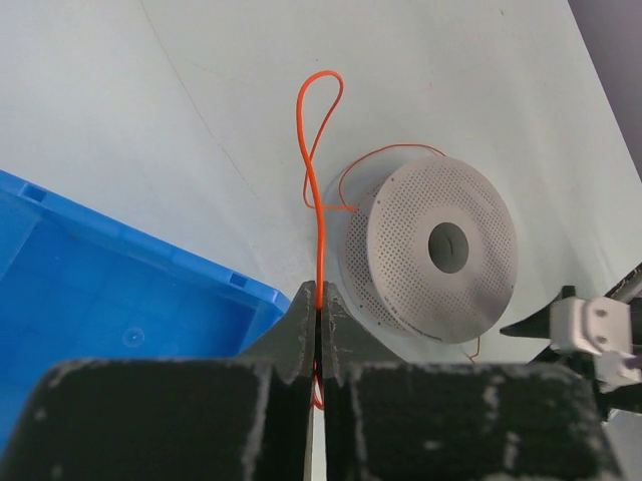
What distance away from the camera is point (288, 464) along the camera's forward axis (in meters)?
0.060

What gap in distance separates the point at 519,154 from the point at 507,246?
0.196m

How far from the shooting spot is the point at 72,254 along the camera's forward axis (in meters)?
0.332

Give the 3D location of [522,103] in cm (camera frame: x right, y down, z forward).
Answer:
(29.9, -21.2, 58.8)

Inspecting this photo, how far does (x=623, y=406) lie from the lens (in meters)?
0.336

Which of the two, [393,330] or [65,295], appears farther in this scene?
[393,330]

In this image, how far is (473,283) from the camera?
1.388 feet

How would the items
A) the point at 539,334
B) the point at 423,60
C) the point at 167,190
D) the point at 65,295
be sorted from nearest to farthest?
the point at 65,295
the point at 167,190
the point at 539,334
the point at 423,60

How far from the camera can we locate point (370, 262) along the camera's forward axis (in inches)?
14.72

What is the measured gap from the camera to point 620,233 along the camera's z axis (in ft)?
2.131

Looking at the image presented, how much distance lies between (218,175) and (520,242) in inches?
16.54

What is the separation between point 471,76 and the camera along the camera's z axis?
55.2 centimetres

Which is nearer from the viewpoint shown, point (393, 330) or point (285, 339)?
point (285, 339)

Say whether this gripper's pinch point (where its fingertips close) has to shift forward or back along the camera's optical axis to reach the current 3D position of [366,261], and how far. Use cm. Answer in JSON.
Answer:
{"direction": "forward", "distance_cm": 23.3}

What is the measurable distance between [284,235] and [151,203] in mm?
131

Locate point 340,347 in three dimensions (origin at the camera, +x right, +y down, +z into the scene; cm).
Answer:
(0.4, 2.3, 8.6)

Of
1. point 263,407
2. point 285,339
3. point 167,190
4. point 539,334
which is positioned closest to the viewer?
point 263,407

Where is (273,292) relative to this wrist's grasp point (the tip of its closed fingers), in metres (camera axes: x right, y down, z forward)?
(-0.035, 0.018, 0.137)

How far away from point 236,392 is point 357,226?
15.10 inches

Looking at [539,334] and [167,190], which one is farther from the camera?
[539,334]

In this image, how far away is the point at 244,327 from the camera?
1.251ft

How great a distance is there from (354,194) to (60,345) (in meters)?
0.318

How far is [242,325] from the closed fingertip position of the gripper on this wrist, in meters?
0.252

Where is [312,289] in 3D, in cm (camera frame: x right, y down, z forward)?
(-0.4, 1.6, 13.8)

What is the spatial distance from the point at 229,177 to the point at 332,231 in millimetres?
124

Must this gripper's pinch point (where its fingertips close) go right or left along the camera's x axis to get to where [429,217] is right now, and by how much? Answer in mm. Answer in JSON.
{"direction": "right", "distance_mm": 112}

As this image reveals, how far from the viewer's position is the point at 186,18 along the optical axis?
1.306 ft
